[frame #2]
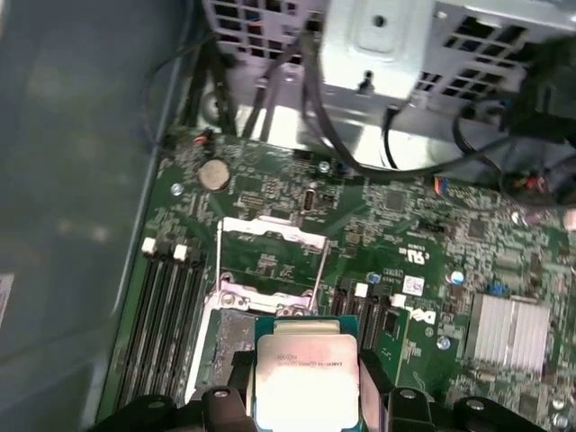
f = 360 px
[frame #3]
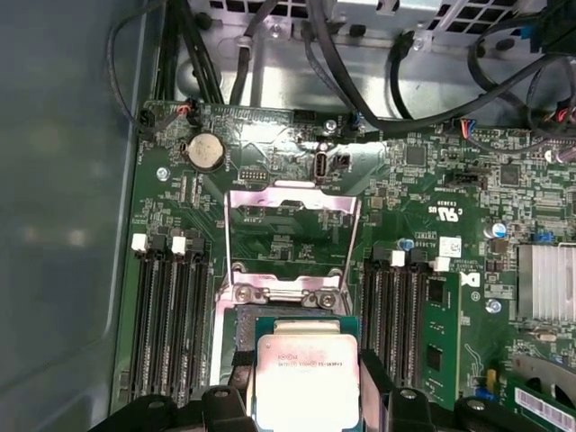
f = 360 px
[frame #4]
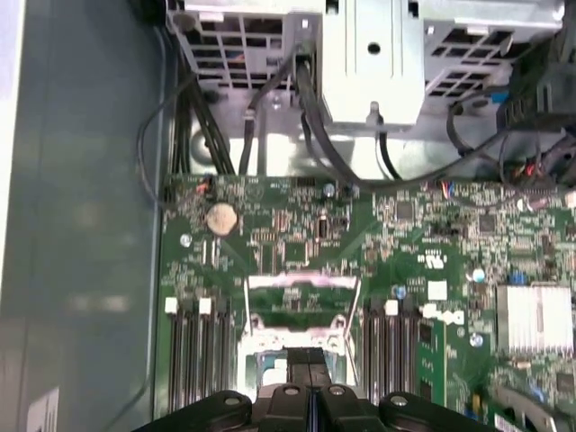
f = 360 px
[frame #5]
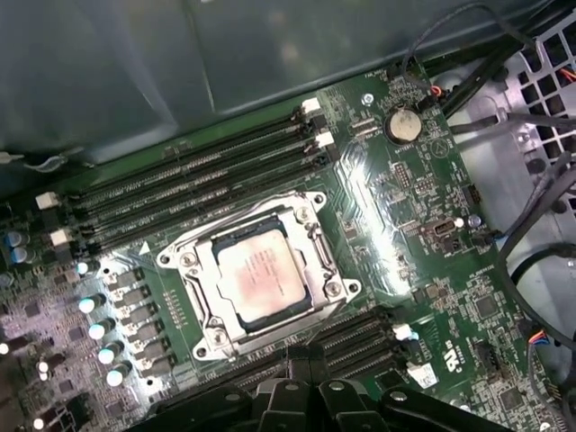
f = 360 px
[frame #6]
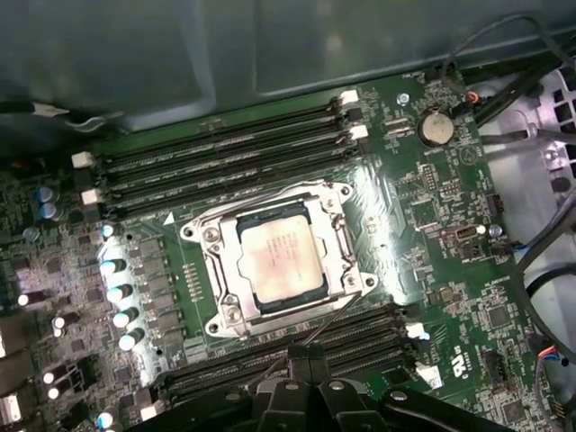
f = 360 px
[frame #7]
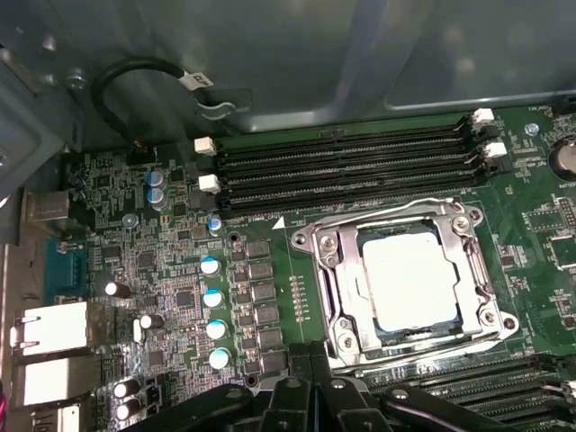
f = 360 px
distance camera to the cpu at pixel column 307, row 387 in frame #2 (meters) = 0.15
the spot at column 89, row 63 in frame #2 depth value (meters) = 0.15
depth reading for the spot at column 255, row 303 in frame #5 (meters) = 0.20
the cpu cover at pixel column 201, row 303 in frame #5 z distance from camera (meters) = 0.20
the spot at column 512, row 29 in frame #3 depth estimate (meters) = 0.22
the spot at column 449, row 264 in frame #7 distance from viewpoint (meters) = 0.17
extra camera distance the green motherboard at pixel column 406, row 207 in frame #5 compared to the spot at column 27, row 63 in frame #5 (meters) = 0.11
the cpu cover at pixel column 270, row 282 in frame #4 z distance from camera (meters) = 0.23
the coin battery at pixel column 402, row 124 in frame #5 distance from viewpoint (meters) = 0.22
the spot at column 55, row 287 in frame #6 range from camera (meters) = 0.19
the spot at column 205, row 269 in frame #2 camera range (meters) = 0.24
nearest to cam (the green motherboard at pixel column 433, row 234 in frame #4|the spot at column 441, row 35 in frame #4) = spot at column 441, row 35 in frame #4
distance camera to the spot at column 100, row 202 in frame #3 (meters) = 0.17
